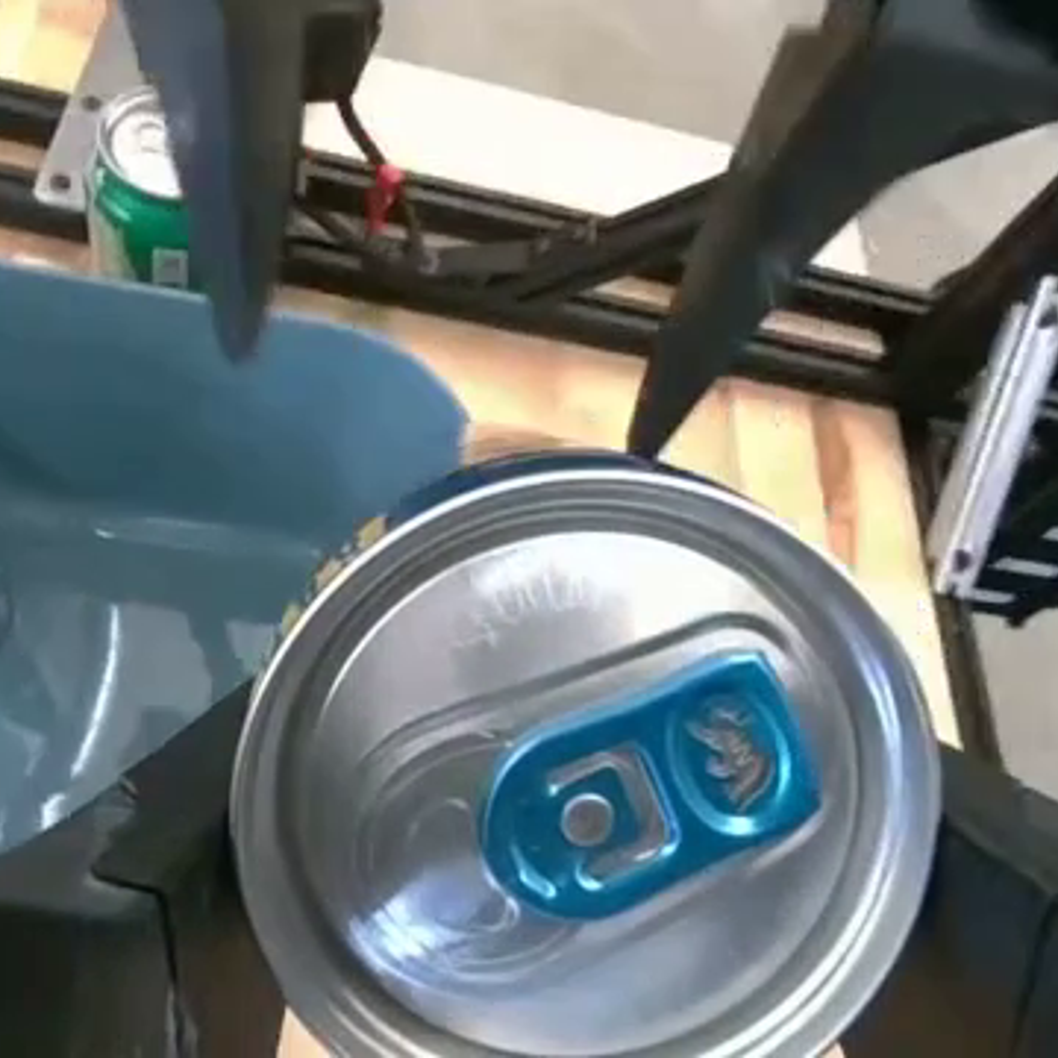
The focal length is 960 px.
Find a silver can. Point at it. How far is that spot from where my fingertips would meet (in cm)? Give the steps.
Where the fingertips would meet: pixel (543, 704), depth: about 11.0 cm
Silver can: pixel (586, 806), depth: about 7.2 cm
Forward = object depth - fingertip depth = 7.2 - 11.0 = -3.8 cm
Right of the fingertips: about 0.0 cm
Down from the fingertips: about 0.1 cm
Total distance = sqrt(forward^2 + right^2 + down^2) = sqrt((-3.8)^2 + 0.0^2 + 0.1^2) = 3.8 cm
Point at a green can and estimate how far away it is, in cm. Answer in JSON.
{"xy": [136, 204], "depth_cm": 31.3}
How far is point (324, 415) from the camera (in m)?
0.33
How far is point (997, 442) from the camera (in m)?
0.45
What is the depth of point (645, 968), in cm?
7.3
